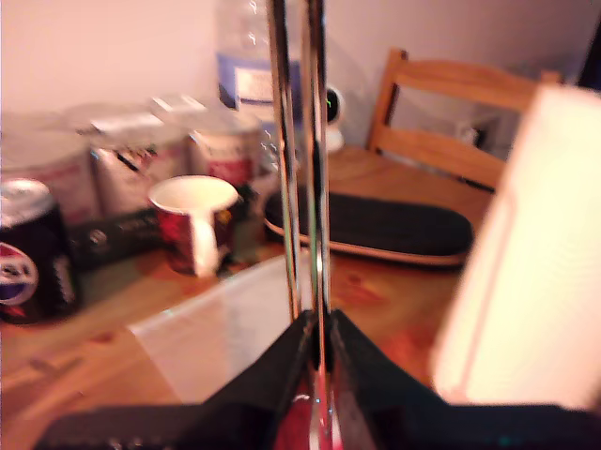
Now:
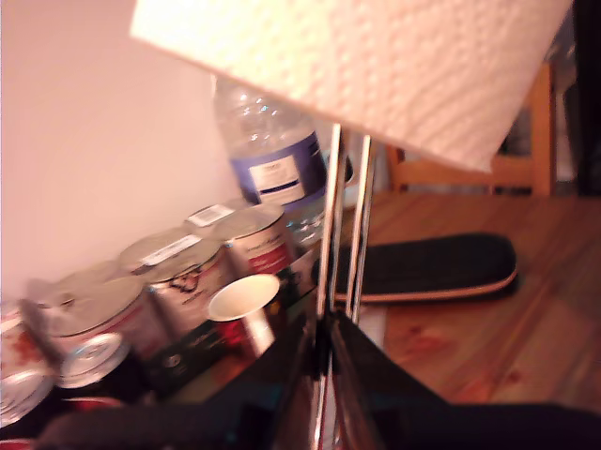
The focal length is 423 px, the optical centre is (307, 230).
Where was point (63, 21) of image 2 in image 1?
out of view
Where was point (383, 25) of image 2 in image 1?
out of view
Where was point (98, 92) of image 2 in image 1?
out of view
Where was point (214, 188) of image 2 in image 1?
[190, 79]
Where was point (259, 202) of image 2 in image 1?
[236, 108]
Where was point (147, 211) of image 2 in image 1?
[110, 75]
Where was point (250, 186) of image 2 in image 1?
[230, 89]
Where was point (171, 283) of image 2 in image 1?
[118, 155]
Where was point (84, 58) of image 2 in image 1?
out of view
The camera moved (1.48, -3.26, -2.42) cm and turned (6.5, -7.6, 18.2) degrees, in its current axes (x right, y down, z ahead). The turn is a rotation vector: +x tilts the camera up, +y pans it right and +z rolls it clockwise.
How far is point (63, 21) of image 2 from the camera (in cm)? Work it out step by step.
Match in image 1: out of view, so can't triangulate
Depth by eye: about 55.6 cm
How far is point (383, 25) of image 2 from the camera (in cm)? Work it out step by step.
Match in image 1: out of view, so can't triangulate
Depth by eye: about 6.7 cm
